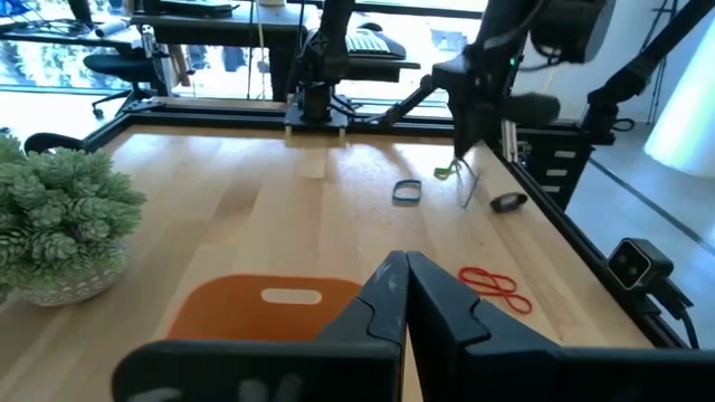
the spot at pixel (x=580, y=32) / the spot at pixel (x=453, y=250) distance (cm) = 27.0
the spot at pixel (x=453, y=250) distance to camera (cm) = 44.3
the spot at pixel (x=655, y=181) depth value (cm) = 258.1
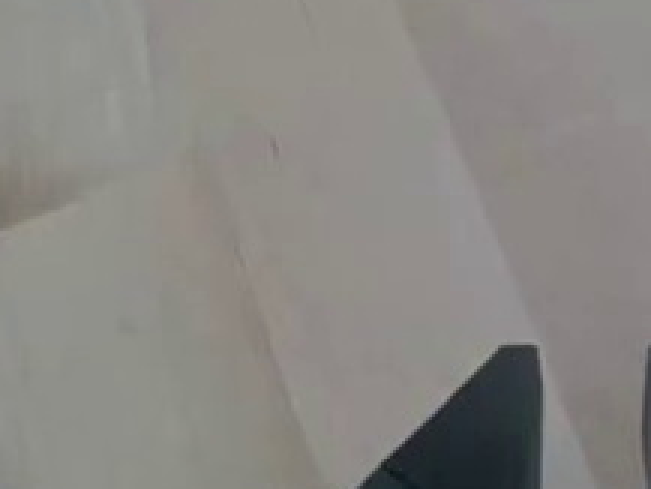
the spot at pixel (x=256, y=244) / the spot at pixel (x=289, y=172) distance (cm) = 1.5
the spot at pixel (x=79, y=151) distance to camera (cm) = 20.8
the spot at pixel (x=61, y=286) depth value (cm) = 20.2
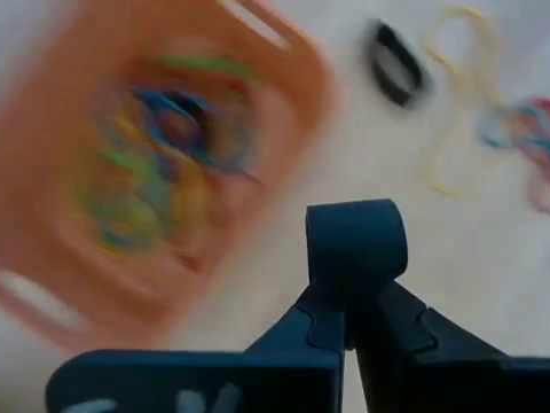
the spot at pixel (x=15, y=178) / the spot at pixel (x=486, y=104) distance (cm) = 31.8
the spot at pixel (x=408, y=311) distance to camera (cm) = 7.0
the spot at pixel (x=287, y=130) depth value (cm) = 26.6
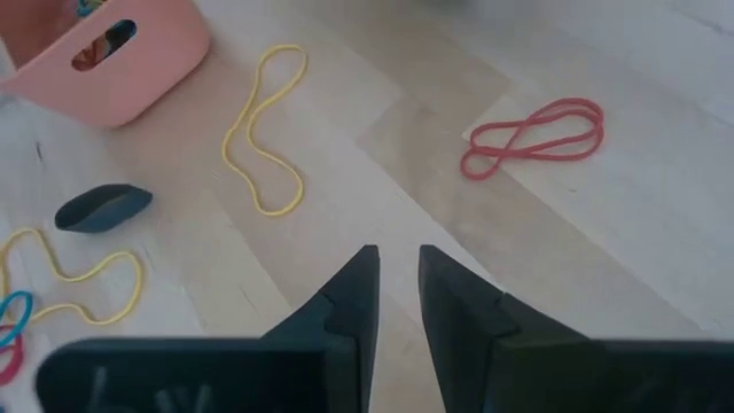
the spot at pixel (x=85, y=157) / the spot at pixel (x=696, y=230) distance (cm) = 40.2
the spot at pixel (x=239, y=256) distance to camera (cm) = 23.0
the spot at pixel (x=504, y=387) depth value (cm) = 6.0
